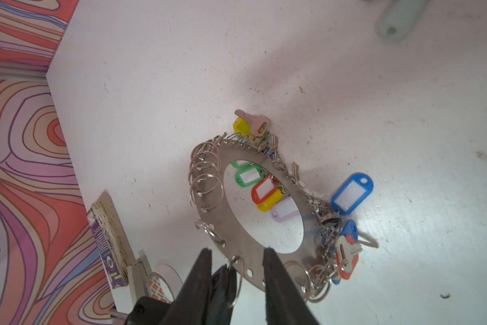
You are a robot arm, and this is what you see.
1. By how much, and which way, is the beige tape roll off to the side of the gripper, in mm?
144 left
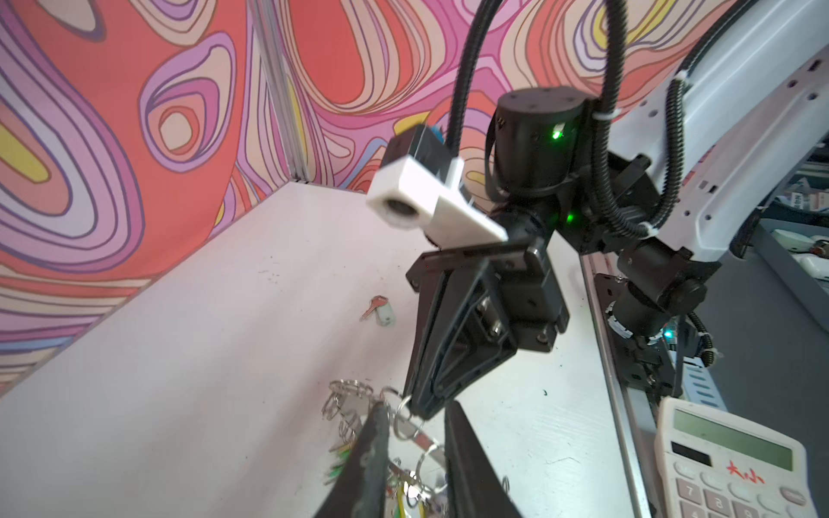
2. By how much, and which way, is the key at (378, 301) off to the side of the gripper, in mm?
60 left
